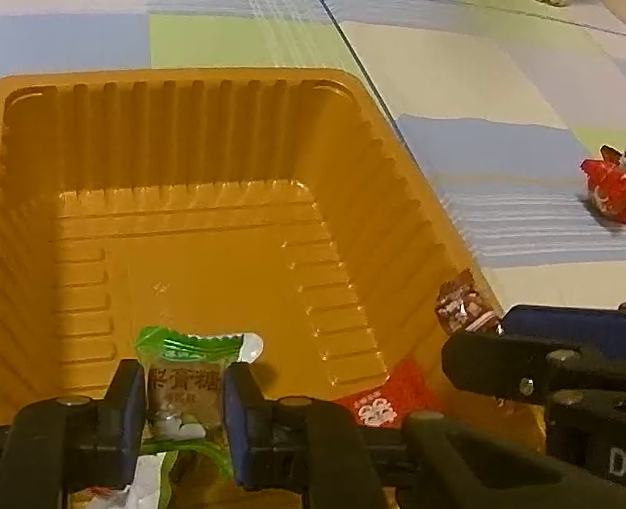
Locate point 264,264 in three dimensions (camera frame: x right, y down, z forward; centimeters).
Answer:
(-2.6, 0.5, 32.1)

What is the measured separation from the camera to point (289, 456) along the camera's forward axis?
0.097m

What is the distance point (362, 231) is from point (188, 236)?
3.70 inches

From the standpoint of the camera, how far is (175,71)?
311 millimetres

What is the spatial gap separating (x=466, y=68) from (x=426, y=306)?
1.050 ft

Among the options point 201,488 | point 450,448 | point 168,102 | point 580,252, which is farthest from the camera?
point 580,252

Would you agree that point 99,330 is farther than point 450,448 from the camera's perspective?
Yes

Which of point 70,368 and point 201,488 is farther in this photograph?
point 70,368

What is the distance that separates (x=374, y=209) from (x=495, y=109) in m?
0.226

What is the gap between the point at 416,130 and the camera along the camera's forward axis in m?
0.437

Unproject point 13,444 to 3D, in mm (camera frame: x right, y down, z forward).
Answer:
(-43, 29, 78)

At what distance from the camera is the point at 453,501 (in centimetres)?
7.5

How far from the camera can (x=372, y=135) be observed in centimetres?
32.0

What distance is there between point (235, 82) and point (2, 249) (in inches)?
6.37

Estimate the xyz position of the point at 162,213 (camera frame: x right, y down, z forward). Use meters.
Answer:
(-0.083, -0.023, 0.328)

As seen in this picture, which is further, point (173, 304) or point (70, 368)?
point (173, 304)

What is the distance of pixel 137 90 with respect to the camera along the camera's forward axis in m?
0.301

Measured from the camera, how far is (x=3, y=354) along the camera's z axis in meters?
0.189

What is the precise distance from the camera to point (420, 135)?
43.3cm

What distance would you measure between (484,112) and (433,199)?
21.9cm

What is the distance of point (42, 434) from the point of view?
0.270 feet

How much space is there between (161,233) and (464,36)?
0.396 metres

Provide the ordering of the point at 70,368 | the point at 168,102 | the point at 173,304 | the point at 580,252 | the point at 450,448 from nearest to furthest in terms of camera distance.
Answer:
the point at 450,448 → the point at 70,368 → the point at 173,304 → the point at 168,102 → the point at 580,252
